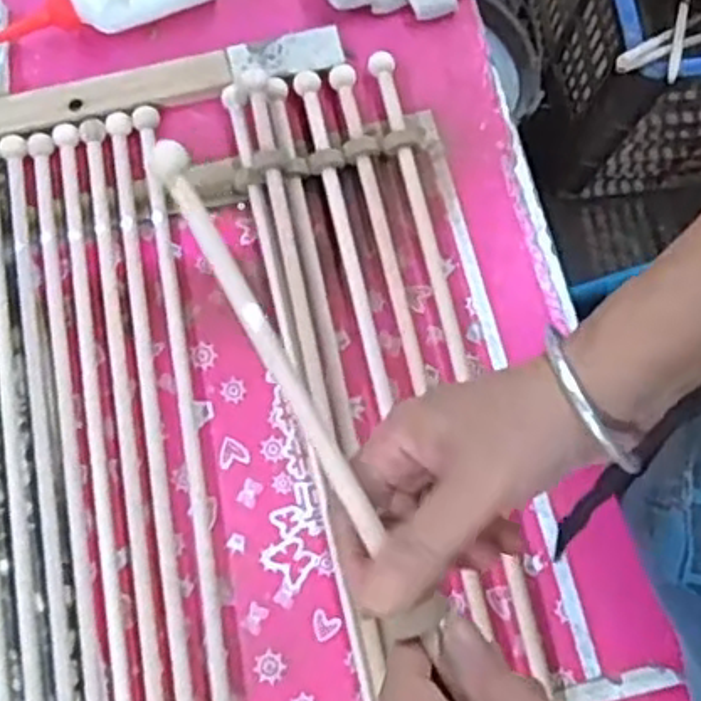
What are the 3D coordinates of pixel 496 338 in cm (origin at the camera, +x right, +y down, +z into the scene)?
(9.8, -0.9, 63.3)

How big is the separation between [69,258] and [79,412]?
0.106 m

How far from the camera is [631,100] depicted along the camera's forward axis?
1.032 meters

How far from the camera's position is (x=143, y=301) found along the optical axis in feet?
2.071

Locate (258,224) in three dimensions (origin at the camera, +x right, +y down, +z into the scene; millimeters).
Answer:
(-64, -87, 636)

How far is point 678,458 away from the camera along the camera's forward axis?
40.6cm

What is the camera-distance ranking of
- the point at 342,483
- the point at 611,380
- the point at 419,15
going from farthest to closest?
the point at 419,15, the point at 342,483, the point at 611,380

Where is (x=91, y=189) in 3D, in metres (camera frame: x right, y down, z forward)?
(-0.181, -0.113, 0.643)

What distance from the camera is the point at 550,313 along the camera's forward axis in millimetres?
629

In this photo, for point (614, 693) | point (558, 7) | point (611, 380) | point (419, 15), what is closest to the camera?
point (611, 380)

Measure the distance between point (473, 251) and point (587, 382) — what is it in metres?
0.291

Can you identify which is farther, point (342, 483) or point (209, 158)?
point (209, 158)

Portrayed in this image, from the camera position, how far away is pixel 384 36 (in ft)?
2.173

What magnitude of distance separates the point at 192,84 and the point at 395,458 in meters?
0.372

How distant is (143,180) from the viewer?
65.2 cm

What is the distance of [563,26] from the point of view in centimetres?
116.1

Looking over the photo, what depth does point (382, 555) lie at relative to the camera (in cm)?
37.9

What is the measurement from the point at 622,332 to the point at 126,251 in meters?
0.386

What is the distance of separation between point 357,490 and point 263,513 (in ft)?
0.761

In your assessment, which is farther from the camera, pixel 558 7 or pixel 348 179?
pixel 558 7

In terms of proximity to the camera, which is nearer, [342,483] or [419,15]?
[342,483]

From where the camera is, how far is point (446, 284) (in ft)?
2.090

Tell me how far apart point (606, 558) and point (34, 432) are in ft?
1.228
